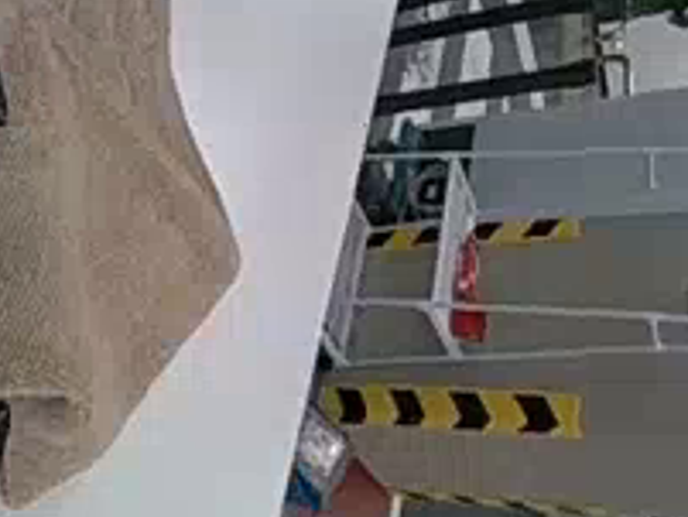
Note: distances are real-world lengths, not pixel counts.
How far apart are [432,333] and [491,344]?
0.598 feet

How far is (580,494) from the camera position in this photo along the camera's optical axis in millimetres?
2525

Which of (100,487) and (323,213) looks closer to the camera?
(100,487)

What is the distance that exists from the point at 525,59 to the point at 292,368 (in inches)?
252.05

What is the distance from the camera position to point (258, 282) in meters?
0.50

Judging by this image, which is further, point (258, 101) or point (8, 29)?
point (258, 101)

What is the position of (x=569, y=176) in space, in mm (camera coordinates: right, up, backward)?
(744, 274, -2547)

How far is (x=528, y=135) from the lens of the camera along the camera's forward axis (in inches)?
109.19

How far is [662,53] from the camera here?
946.2 cm

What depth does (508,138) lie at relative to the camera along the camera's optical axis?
2.80 metres

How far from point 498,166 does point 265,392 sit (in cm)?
230.4

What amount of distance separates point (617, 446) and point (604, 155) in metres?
0.96

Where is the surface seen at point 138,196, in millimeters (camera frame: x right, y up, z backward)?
(-95, 28, -334)

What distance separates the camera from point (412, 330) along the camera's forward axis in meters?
2.38

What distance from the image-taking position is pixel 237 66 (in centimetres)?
49.4

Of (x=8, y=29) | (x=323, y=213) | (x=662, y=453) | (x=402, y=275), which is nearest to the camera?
(x=8, y=29)

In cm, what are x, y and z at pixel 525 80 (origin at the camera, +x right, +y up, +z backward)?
(52.0, 51.7, -220.9)

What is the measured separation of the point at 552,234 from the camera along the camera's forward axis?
2443mm

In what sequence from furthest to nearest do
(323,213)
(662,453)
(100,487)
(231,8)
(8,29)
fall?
(662,453), (323,213), (231,8), (100,487), (8,29)

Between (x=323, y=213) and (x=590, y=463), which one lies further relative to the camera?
(x=590, y=463)

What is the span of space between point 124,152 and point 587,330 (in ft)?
6.71

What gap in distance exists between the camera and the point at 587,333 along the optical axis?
2.19m

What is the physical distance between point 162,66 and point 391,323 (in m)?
2.10
